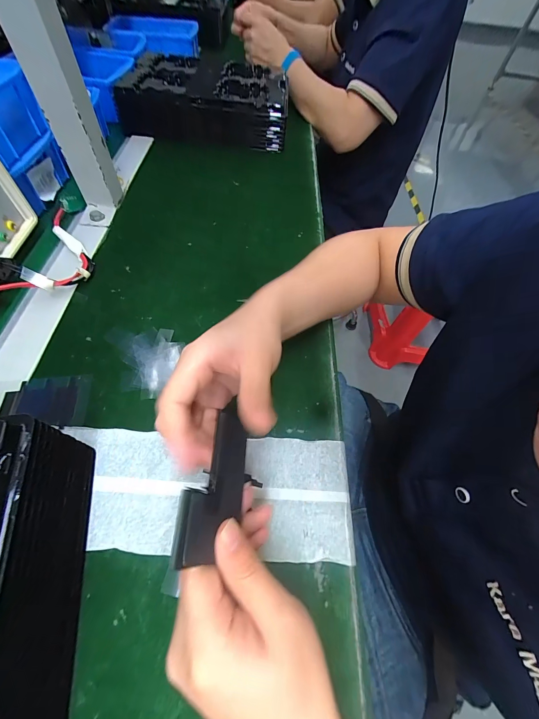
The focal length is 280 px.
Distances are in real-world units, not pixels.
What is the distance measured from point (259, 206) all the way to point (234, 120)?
7.58 inches

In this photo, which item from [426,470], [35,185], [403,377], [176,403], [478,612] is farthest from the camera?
[403,377]

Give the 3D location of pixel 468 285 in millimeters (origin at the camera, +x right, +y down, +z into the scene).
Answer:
(161, -60, 229)

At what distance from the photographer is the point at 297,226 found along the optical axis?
41.5 centimetres

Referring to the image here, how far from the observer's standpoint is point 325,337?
32.4 centimetres

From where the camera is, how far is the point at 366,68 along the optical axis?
20.01 inches

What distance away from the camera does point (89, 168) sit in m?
0.35

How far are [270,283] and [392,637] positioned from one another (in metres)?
0.45

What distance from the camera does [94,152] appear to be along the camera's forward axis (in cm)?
33.8

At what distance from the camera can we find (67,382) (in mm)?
270

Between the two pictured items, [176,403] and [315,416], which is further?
[315,416]

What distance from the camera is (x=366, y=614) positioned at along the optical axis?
369mm

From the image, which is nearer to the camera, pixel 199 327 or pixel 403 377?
pixel 199 327

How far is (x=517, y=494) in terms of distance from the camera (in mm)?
187

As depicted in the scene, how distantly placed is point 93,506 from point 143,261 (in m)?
0.28

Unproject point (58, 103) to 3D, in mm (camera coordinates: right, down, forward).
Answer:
(-220, -267, 296)

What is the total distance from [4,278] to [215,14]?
86.4 cm

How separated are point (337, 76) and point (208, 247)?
21.88 inches

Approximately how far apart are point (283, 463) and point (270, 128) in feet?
1.78

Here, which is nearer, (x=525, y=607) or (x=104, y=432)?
(x=525, y=607)

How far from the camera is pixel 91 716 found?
0.17m

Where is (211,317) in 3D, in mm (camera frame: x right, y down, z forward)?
(-66, -49, 325)

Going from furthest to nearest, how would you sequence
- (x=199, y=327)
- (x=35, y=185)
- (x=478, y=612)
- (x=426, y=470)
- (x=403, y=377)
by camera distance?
(x=403, y=377) → (x=35, y=185) → (x=199, y=327) → (x=426, y=470) → (x=478, y=612)
